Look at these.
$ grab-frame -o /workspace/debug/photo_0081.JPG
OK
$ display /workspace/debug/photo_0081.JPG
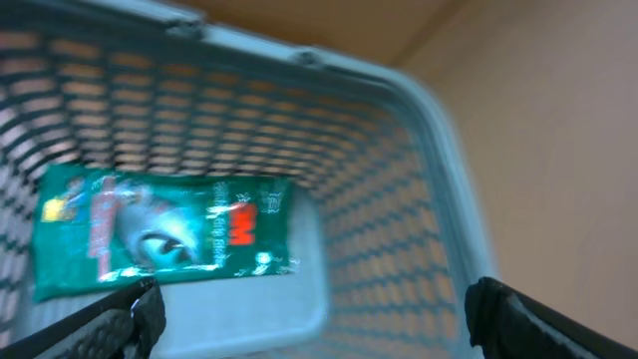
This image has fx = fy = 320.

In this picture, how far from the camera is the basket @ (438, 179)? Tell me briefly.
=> Maybe 33.6 cm.
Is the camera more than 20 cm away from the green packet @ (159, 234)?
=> Yes.
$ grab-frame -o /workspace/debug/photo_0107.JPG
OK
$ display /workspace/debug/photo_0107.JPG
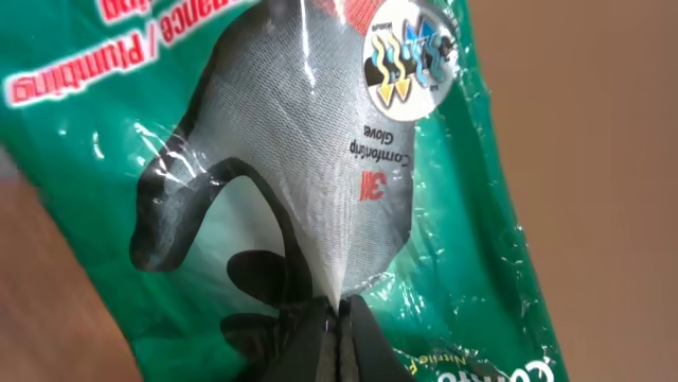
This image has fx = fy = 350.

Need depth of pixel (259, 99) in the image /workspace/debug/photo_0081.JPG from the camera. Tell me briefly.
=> Looks like 32.7 cm.
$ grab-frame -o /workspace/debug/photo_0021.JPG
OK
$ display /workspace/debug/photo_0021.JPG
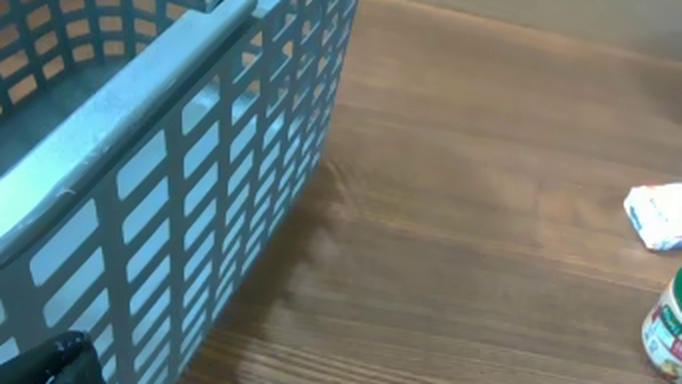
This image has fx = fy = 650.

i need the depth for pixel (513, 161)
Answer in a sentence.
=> It's 59.5 cm away.
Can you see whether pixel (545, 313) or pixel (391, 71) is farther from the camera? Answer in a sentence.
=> Pixel (391, 71) is the more distant one.
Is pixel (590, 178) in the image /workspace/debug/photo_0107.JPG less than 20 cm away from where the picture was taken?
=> No.
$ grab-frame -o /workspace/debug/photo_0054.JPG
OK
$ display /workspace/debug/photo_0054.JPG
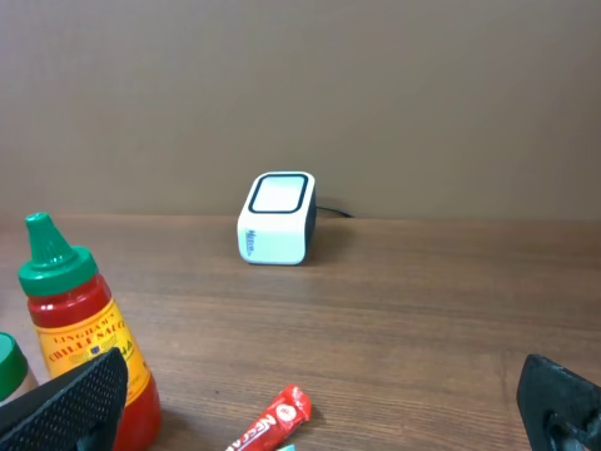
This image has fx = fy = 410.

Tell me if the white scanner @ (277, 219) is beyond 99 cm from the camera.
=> No.
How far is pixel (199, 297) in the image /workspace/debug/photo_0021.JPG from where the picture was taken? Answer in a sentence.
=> The camera is 35.1 cm from pixel (199, 297) in the image /workspace/debug/photo_0021.JPG.
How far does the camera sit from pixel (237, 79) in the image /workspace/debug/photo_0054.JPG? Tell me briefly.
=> 60.2 cm, roughly.
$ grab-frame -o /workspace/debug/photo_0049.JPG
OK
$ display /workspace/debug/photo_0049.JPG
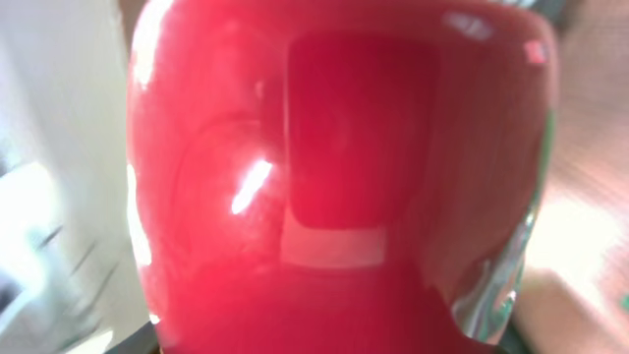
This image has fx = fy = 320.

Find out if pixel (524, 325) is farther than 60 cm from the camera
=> No.
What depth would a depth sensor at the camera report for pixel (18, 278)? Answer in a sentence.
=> The camera is 187.6 cm from pixel (18, 278).
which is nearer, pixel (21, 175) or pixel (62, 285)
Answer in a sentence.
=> Pretty sure it's pixel (21, 175).
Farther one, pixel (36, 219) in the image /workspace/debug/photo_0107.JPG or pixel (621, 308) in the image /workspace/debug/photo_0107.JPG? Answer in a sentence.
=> Pixel (621, 308) in the image /workspace/debug/photo_0107.JPG lies farther out.
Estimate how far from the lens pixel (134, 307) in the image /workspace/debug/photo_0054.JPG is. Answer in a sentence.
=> Pixel (134, 307) in the image /workspace/debug/photo_0054.JPG sits about 47.3 cm away.
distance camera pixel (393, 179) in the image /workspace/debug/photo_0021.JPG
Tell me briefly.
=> Somewhere near 56.7 cm.
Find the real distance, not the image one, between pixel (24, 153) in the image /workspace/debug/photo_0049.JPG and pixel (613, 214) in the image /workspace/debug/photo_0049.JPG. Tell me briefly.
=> Straight line: 261.4 cm.
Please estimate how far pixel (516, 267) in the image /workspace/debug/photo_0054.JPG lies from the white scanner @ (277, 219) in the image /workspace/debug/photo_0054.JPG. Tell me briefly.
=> 29.6 cm or so.
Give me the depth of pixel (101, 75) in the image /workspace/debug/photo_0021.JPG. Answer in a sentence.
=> I'd estimate 58.0 cm.
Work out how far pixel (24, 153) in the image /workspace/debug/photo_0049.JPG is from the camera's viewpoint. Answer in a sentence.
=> I'd say 192.4 cm.
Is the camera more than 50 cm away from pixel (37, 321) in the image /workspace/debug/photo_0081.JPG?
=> No.
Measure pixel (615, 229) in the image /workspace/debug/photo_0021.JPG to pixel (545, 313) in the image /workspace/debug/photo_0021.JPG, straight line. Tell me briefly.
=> Around 12.2 cm.
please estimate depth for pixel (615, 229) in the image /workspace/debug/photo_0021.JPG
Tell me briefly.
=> 54.5 cm from the camera.
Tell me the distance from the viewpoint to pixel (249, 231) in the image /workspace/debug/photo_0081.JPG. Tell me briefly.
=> Maybe 44.0 cm.
